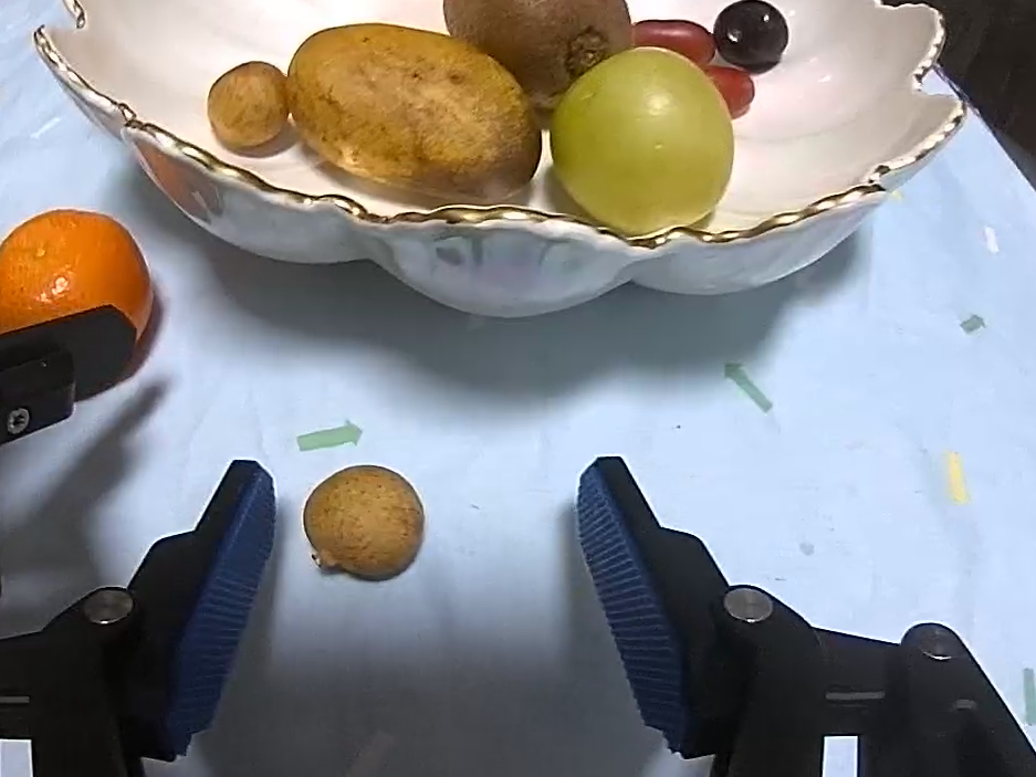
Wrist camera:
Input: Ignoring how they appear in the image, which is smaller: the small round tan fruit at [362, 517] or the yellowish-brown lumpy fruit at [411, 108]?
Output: the small round tan fruit
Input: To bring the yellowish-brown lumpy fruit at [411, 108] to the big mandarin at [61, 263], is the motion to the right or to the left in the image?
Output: left
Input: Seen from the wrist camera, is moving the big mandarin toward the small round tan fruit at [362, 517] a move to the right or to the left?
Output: right
